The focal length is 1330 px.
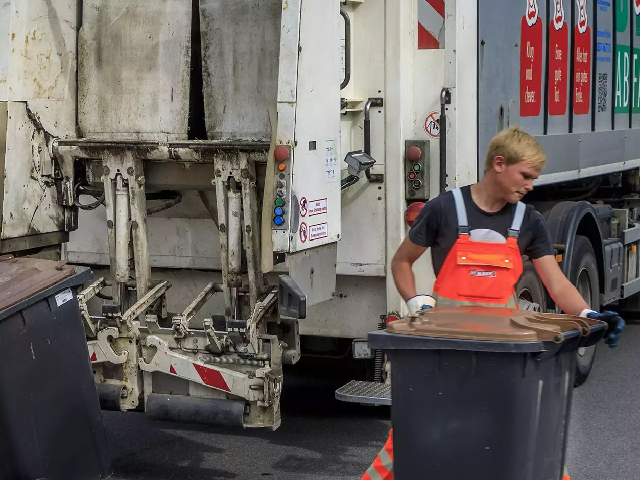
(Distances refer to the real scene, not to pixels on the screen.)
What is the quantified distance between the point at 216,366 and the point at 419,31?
187cm

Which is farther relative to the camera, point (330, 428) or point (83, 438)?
point (330, 428)

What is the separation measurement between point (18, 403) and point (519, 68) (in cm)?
331

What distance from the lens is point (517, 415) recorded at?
13.4ft

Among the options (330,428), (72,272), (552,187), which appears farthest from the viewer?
(552,187)

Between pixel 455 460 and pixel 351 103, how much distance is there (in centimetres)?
247

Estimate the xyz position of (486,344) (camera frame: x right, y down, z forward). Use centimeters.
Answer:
(50, 32, 404)

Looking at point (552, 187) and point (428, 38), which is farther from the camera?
point (552, 187)

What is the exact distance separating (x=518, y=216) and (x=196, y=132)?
215cm

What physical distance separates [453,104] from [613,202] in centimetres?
377

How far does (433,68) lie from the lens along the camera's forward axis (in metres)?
6.30

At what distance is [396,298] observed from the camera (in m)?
6.37

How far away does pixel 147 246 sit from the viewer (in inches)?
247

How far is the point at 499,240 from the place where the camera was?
4642mm

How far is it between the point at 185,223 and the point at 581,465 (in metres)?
2.21

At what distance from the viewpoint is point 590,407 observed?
7.62m

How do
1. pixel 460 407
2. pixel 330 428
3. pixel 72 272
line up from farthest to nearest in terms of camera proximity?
pixel 330 428
pixel 72 272
pixel 460 407

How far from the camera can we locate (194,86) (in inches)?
248

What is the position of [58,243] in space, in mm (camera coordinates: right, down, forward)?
(-1271, 16, 6426)

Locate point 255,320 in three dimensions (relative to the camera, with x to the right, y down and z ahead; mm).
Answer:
(-281, 350, 5750)

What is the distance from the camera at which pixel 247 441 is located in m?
6.75

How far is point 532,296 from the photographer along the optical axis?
22.3 ft

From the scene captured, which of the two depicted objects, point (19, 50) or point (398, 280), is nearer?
point (398, 280)
